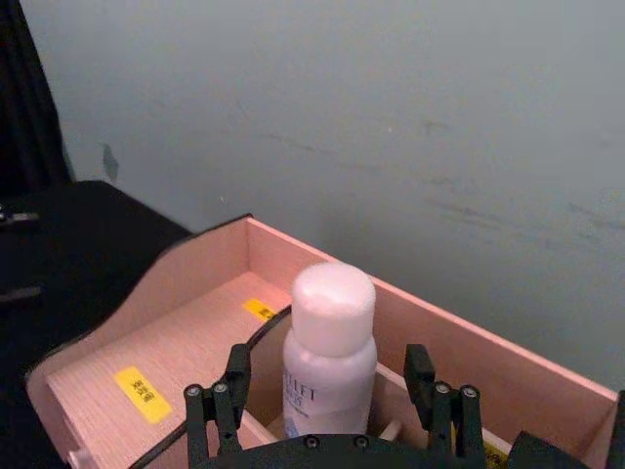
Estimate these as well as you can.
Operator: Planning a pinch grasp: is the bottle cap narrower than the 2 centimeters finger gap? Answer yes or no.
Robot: No
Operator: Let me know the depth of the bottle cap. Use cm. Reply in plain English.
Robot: The camera sees the bottle cap at a depth of 15.3 centimeters.
